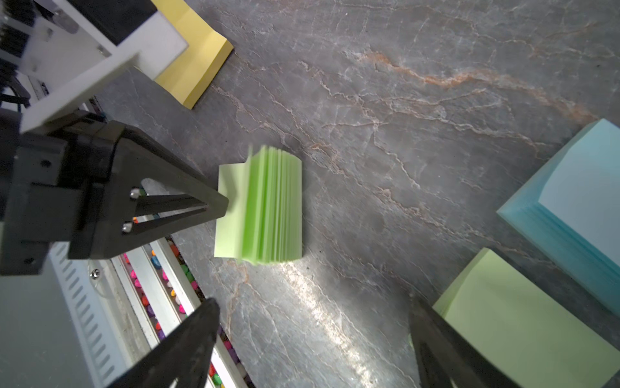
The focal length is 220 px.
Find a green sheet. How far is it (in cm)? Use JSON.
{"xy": [259, 228], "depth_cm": 15.2}
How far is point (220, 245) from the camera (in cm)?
17.3
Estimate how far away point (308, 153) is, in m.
0.19
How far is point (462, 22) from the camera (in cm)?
17.1
